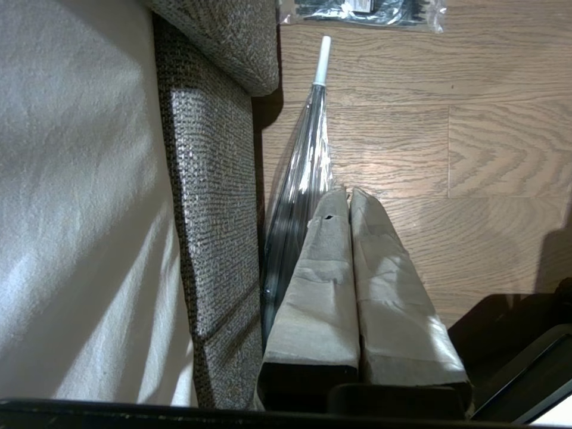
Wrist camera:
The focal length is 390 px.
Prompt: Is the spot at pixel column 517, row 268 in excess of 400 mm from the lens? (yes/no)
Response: Yes

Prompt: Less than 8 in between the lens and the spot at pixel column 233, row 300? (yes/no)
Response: No

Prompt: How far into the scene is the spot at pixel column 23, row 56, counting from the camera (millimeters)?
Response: 127 mm

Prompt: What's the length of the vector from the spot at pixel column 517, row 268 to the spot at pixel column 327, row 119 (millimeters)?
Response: 344 mm

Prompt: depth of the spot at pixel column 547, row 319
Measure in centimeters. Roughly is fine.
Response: 53 cm

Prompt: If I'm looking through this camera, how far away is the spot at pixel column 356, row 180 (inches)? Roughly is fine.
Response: 22 in

